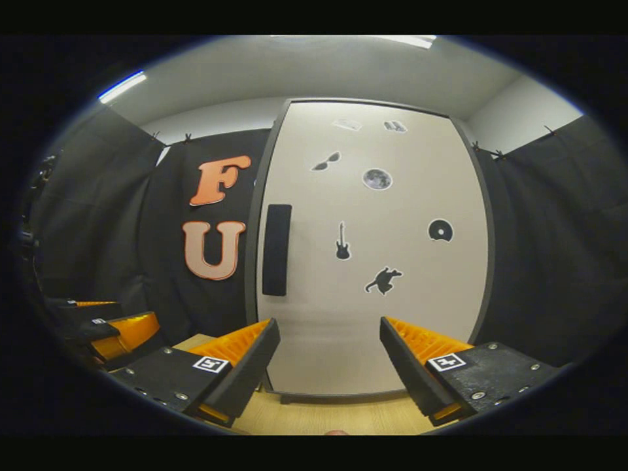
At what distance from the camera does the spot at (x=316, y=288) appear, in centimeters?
30.2 centimeters
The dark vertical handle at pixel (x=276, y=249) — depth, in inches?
11.9 inches
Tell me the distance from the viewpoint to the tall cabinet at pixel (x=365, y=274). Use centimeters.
29.8 centimeters
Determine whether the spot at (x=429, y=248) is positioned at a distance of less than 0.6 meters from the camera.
yes
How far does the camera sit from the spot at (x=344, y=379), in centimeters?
28.8 centimeters
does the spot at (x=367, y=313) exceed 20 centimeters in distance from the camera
yes
